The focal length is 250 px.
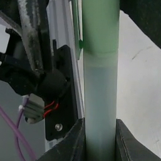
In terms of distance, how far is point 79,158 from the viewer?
87 millimetres

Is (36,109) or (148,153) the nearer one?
(148,153)

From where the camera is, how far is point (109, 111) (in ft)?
0.335

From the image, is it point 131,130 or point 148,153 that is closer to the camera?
point 148,153

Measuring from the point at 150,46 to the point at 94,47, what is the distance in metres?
0.335

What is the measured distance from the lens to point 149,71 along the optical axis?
385mm

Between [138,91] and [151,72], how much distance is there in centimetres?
3.7

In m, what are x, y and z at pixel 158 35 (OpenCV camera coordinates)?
(0.023, -0.013, 0.071)

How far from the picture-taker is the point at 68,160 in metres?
0.084

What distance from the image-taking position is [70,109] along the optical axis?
1.443 ft

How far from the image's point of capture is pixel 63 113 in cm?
44.7

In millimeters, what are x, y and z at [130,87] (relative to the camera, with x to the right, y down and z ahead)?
(81, 11, 395)

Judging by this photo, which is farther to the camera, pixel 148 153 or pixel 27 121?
pixel 27 121

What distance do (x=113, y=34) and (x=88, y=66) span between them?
0.015 m

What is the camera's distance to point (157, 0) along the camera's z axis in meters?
0.067

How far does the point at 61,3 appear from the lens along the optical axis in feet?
2.082

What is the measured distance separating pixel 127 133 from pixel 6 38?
306 mm
